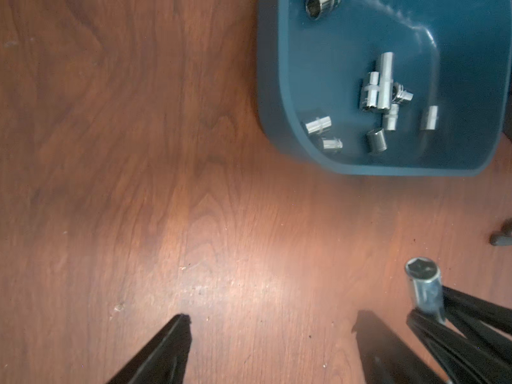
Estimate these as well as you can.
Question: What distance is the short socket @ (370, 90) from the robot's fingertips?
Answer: 20.1 cm.

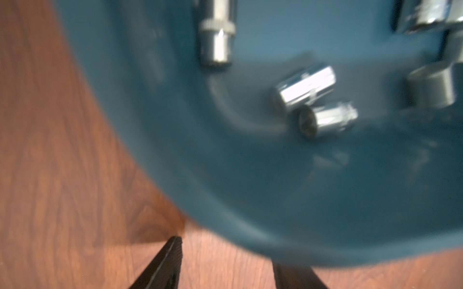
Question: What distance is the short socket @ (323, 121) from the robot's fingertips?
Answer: 7.9 cm.

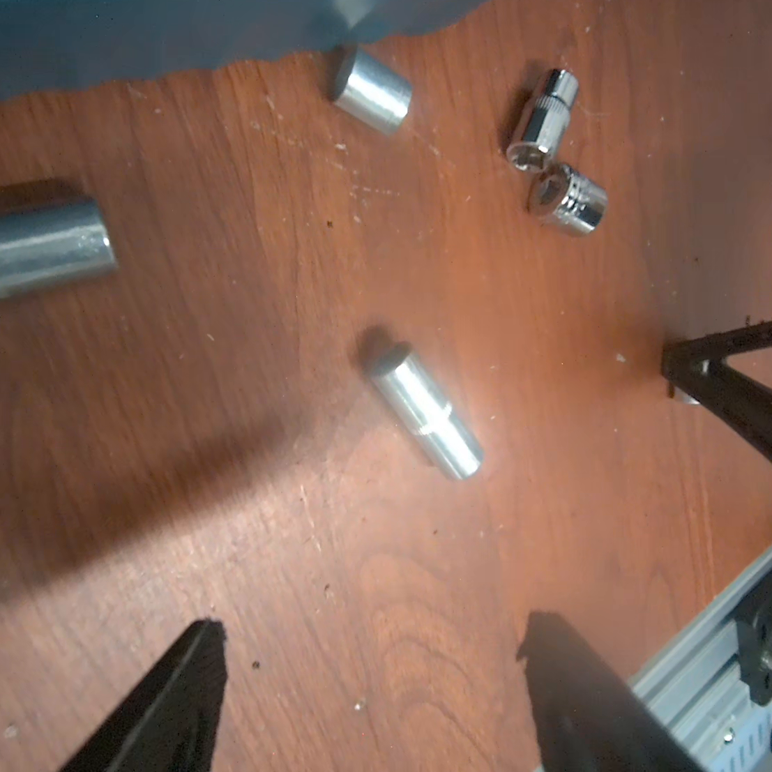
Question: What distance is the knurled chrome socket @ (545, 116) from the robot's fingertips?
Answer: 15.6 cm.

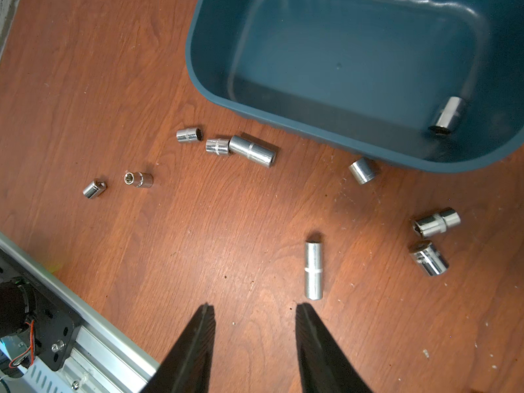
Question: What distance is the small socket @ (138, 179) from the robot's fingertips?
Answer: 21.6 cm.

